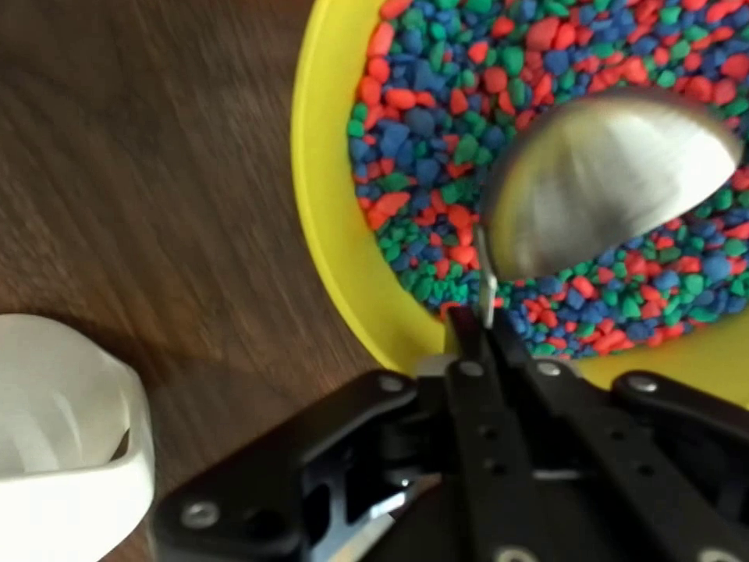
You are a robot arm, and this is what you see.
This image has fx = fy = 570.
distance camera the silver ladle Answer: roughly 12.8 cm
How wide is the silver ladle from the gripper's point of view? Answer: roughly 3.5 cm
